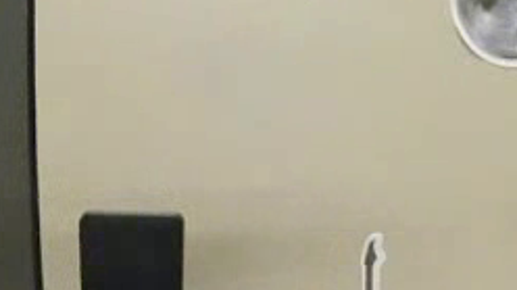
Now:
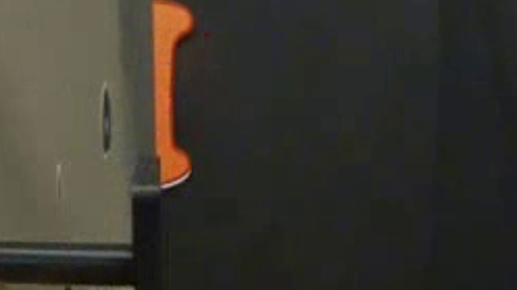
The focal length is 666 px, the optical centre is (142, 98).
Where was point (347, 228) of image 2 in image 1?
out of view
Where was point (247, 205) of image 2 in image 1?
out of view
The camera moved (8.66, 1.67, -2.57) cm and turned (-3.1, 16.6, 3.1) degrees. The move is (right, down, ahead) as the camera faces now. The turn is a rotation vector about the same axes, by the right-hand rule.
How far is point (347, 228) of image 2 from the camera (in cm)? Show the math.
Same point in image 1: out of view, so can't triangulate
Estimated depth ≈ 38.2 cm
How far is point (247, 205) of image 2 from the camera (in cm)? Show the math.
Same point in image 1: out of view, so can't triangulate
Estimated depth ≈ 36.6 cm
